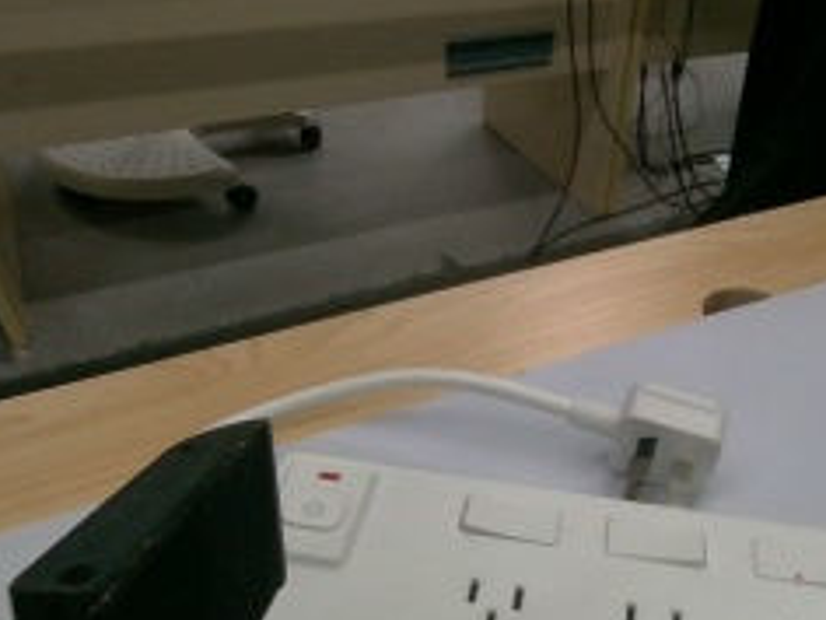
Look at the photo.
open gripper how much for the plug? 0.035 m.
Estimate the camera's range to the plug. 0.255 m.
